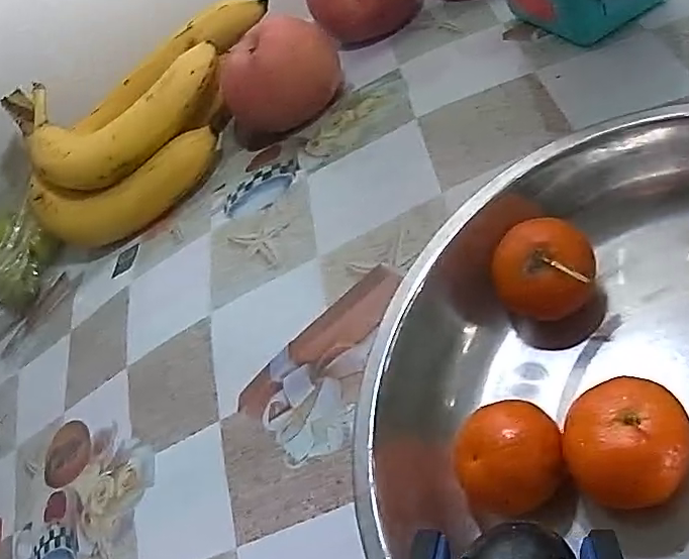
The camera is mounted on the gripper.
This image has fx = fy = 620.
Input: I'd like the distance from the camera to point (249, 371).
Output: about 0.287 m
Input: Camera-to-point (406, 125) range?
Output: about 0.322 m
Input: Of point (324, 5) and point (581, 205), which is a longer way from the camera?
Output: point (324, 5)
